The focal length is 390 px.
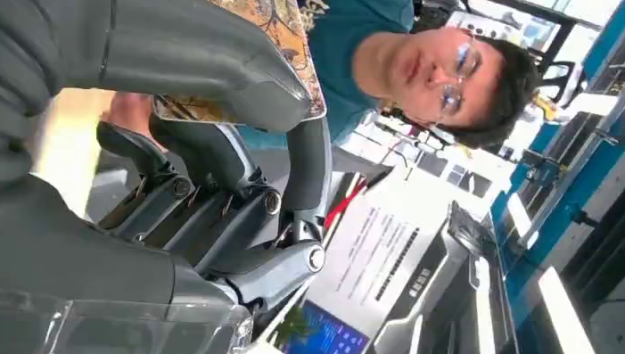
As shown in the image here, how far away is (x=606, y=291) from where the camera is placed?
298.8 cm

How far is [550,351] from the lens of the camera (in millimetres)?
2955

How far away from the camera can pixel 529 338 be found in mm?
3210

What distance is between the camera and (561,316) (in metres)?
2.90
